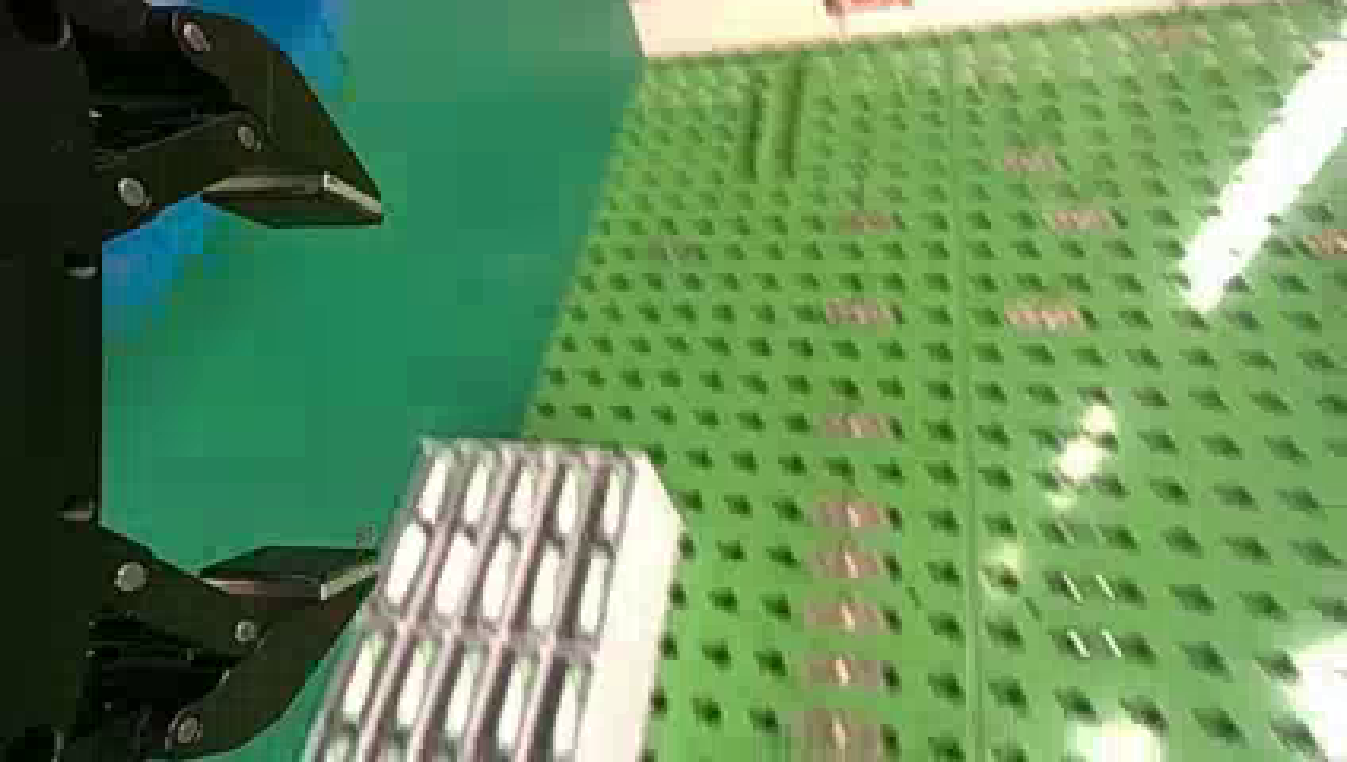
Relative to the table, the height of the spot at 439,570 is 0.150 m.
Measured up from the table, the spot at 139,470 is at 0.376 m.
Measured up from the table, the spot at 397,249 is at 0.284 m.
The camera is 0.655 m above the table.
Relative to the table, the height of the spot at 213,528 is 0.313 m.
